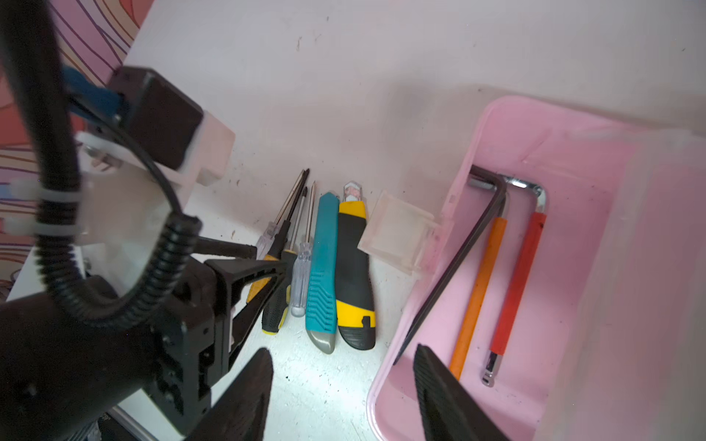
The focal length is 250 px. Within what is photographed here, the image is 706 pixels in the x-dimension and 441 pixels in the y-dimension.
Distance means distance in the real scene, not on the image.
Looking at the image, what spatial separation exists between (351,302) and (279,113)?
24.6cm

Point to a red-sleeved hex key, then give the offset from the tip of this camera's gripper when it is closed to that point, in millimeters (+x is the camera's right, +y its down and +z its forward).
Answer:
(515, 282), offset (167, 5, 138)

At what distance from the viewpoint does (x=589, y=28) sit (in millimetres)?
267

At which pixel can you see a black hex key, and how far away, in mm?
[451,267], 240 mm

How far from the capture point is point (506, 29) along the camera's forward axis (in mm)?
287

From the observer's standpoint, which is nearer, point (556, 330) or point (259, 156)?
point (556, 330)

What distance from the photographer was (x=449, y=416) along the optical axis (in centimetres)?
6.6

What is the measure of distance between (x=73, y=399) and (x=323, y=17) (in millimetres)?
425

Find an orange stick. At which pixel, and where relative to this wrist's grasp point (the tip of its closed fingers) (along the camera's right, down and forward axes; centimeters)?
[477,298], offset (13.2, 2.0, 14.0)

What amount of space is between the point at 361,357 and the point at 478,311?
122 millimetres

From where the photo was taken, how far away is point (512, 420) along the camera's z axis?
21.6cm

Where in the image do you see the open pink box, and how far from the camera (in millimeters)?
(385, 366), 186 millimeters

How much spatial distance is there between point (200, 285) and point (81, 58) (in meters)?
0.554

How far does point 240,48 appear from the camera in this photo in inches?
14.60

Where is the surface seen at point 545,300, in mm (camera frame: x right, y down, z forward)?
(190, 70, 228)

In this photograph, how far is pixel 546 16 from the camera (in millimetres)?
279

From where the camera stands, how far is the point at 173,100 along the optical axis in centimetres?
10.6

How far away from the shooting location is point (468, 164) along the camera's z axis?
19.8cm

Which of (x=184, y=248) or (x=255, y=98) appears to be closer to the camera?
(x=184, y=248)

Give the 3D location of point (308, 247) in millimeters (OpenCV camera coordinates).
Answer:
(-34, 30, 279)

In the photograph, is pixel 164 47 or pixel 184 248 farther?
pixel 164 47
